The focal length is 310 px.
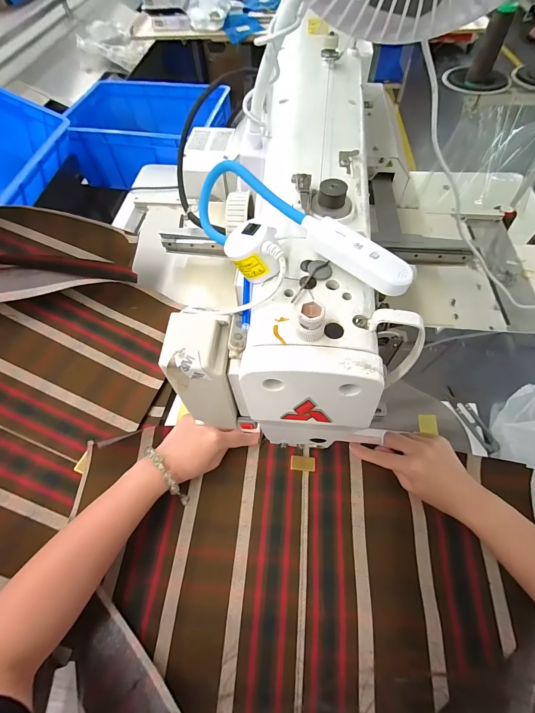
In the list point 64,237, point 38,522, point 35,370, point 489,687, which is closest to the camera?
point 489,687

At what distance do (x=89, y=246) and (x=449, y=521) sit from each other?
2.225 feet

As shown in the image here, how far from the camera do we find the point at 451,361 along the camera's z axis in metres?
0.502

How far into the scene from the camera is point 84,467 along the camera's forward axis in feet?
1.304

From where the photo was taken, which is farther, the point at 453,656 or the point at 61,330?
the point at 61,330

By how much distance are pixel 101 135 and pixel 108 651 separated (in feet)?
4.205

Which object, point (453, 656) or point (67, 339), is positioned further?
point (67, 339)

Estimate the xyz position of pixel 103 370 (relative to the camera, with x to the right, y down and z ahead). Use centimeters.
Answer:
(-24.2, 2.0, 46.1)

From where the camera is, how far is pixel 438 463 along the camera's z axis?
0.360 meters

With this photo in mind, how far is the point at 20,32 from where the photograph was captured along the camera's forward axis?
1334 millimetres

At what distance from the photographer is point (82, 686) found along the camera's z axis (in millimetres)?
299

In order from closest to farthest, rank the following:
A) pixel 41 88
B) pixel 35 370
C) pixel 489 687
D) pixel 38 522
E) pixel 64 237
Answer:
pixel 489 687 → pixel 38 522 → pixel 35 370 → pixel 64 237 → pixel 41 88

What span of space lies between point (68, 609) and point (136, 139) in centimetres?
117.5

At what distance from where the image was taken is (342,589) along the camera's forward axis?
339mm

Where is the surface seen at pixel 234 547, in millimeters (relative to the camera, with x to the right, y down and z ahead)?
(-37, 219, 360)

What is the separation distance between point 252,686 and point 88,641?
170 mm

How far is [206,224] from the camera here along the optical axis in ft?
0.908

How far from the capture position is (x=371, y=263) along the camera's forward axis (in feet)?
0.679

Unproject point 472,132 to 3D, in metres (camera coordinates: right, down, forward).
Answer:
(0.463, -0.507, 0.706)

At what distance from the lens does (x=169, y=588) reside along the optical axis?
344mm

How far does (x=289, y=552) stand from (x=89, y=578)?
0.673ft

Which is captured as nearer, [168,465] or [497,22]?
[168,465]

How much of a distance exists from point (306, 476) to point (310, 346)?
25.8cm
